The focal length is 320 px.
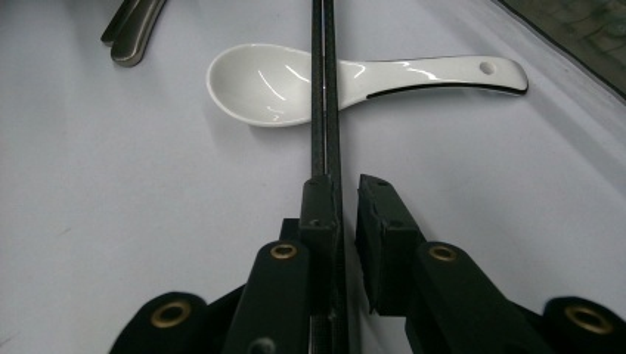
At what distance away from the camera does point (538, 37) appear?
0.483 feet

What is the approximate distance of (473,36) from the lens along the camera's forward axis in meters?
0.154

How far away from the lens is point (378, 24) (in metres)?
0.167

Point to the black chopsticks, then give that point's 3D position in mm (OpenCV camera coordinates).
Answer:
(324, 89), at (5, -37, 134)

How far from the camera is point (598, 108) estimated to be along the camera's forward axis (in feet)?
0.421

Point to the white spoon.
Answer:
(355, 78)

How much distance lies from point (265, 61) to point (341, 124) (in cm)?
4.5

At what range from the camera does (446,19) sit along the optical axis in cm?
16.1

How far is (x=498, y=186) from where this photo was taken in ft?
0.395

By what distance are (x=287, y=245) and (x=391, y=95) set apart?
102mm

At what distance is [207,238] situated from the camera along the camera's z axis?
128mm

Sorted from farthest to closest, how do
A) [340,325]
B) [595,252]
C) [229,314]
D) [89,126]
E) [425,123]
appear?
1. [89,126]
2. [425,123]
3. [595,252]
4. [340,325]
5. [229,314]

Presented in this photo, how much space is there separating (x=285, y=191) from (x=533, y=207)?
93 mm

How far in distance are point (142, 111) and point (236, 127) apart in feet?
0.178

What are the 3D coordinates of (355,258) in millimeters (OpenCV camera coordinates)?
(13, 25, 96)

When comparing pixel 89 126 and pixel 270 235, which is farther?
pixel 89 126

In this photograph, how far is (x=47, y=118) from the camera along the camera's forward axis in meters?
0.171

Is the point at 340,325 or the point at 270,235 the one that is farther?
the point at 270,235

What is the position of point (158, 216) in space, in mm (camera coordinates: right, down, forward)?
(-65, 17, 136)
